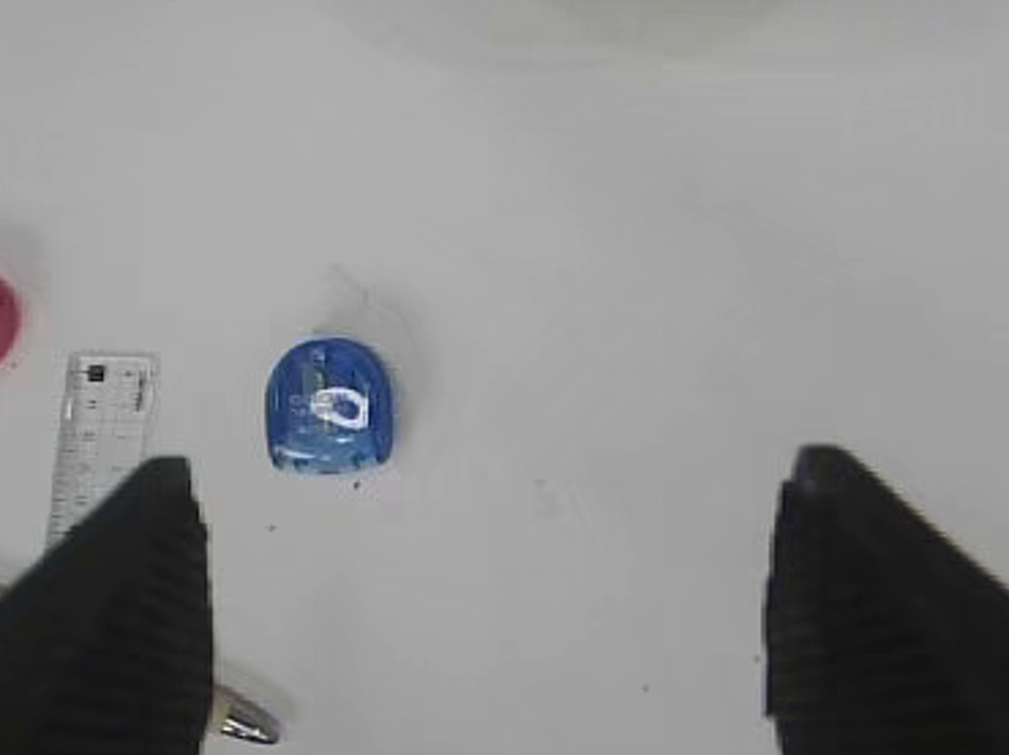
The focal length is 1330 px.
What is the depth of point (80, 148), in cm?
44.0
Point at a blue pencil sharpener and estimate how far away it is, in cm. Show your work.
Location: (328, 399)
Edge pixels: (329, 339), (329, 472)
Size in the image = 472 − 339 = 133 px
Actual size ≈ 4.0 cm
Distance = focal length × actual size ÷ size in the image = 1330 × 4.0 ÷ 133 = 40.0 cm
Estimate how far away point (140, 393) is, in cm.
42.9
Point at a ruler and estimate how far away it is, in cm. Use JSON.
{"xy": [110, 385], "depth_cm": 43.1}
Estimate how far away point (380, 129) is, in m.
0.424
